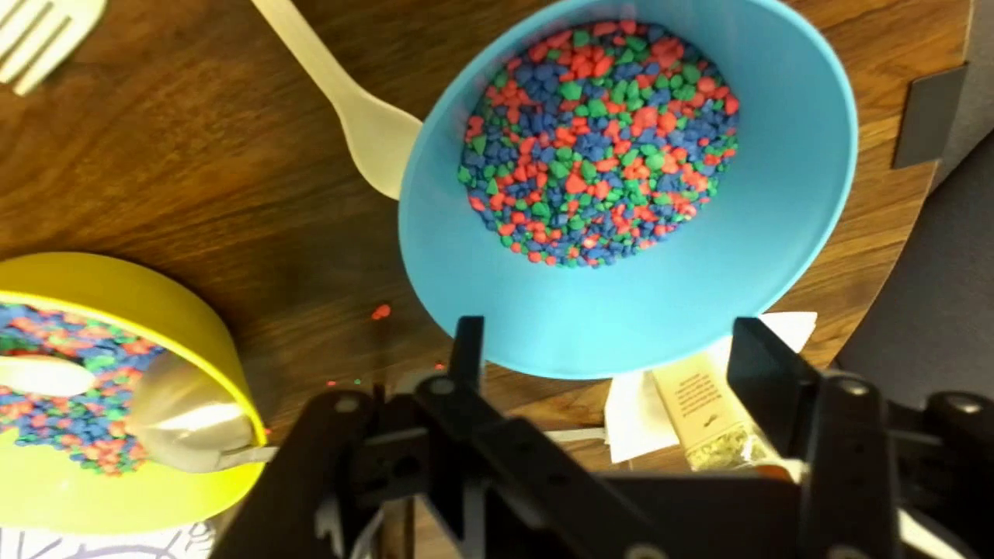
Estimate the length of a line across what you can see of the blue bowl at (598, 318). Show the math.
Real size ≈ 17.0 cm
Edge pixels: (400, 190), (849, 190)
Size in pixels = 849 - 400 = 449 px
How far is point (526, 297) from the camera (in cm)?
28.3
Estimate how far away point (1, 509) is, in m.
0.296
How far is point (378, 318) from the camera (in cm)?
32.3
